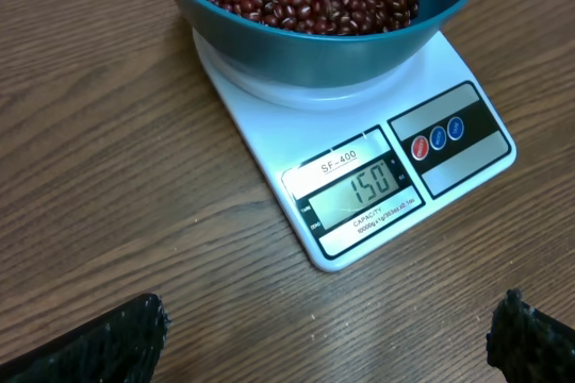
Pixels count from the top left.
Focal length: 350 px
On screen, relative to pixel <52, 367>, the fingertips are higher.
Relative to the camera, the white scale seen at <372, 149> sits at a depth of 206mm.
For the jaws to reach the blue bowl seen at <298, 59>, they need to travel 14mm left, 59mm up and 81mm forward.
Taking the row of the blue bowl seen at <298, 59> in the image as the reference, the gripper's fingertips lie below it.
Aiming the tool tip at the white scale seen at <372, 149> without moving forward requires 23mm right and 4mm up.
